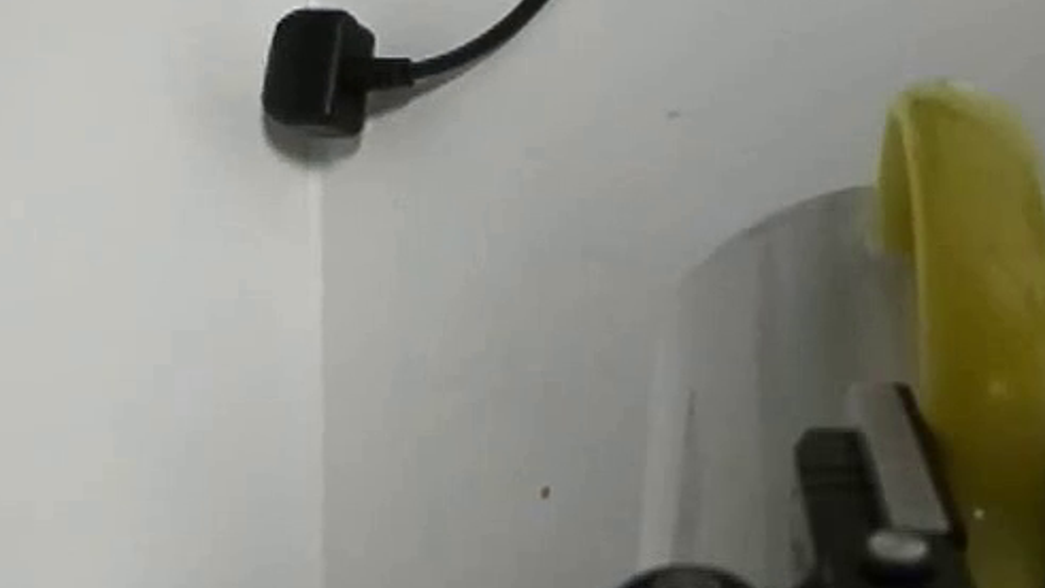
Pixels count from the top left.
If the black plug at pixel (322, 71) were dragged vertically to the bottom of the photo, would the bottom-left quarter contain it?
yes
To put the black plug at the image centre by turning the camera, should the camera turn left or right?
left
